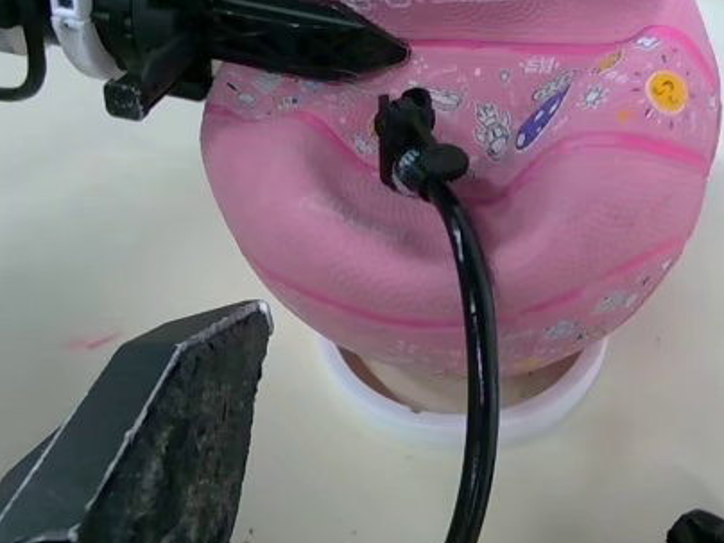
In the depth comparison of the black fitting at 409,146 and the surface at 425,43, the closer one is the black fitting at 409,146.
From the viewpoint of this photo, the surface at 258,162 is 23cm away.
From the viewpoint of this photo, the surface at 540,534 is 22cm away.
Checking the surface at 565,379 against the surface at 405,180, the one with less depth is the surface at 405,180.
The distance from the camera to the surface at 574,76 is 20cm.
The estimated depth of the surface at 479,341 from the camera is 16cm.
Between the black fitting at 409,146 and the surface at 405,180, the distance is 1cm.
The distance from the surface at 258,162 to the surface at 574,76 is 10cm.
